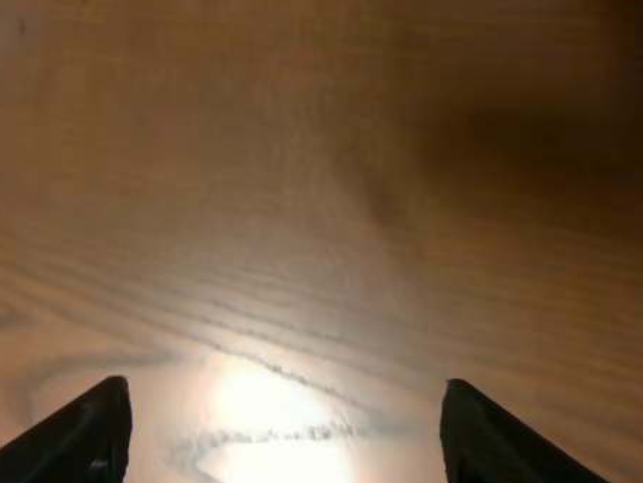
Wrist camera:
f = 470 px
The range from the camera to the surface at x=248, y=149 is 20.2 centimetres.
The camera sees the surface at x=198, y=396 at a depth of 21.0 centimetres.
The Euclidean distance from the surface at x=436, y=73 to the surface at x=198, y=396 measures 17.3 centimetres.
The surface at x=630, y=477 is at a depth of 18.4 centimetres.
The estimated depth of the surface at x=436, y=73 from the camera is 18.9 centimetres.
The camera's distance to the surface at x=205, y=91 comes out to 20.4 centimetres.
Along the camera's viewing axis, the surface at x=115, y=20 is 21.0 centimetres out.
